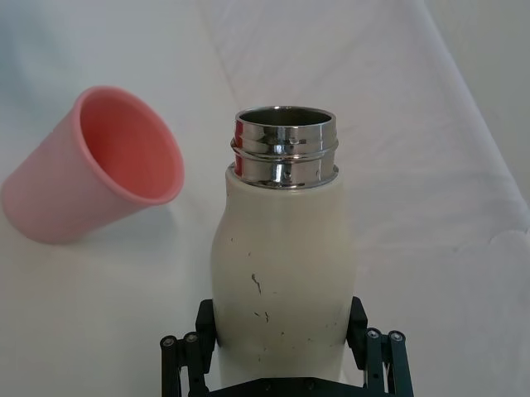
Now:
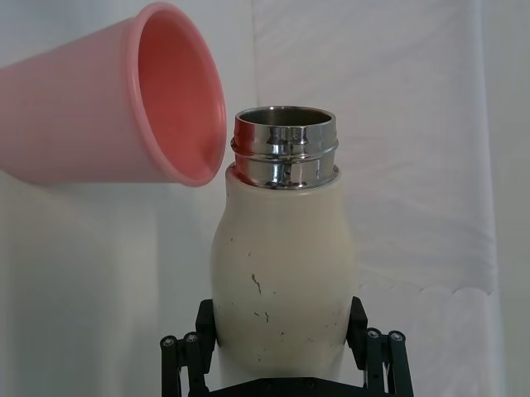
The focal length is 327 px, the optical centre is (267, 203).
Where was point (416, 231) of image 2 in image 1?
[429, 196]
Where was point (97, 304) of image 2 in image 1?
[134, 329]
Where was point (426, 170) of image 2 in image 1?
[416, 136]
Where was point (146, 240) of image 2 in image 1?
[167, 271]
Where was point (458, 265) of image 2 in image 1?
[482, 214]
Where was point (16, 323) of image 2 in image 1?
[71, 350]
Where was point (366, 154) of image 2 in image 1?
[356, 142]
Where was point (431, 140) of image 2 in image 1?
[410, 107]
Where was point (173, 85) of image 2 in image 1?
[135, 140]
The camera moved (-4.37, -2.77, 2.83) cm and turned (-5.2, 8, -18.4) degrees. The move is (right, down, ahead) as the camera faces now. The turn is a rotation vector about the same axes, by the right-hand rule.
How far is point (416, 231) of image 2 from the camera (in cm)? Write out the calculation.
Same point in image 1: (429, 196)
Lens distortion: small
With the camera's turn undone = (429, 196) rotated by (5.2, -8, 18.4) degrees = (375, 210)
Shift in x = 375 − 416 = -41 px
Pixels from centre = 375 − 267 = 108 px
Depth = (focal length × move right − pixels from centre × move ahead) / shift = (327 × (-4.37) − 108 × 2.83) / (-41) = (-1428.99 − 305.64) / (-41) = -1734.63 / (-41) = 42.3 cm
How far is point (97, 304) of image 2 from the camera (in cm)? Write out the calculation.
Same point in image 1: (134, 329)
Lens distortion: small
With the camera's turn undone = (134, 329) rotated by (5.2, -8, 18.4) degrees = (51, 247)
Shift in y = 247 − 304 = -57 px
Pixels from centre = 247 − 203 = 44 px
Depth = (focal length × move down − pixels from centre × move ahead) / shift = (327 × (-2.77) − 44 × 2.83) / (-57) = (-905.79 − 124.52) / (-57) = -1030.31 / (-57) = 18.1 cm
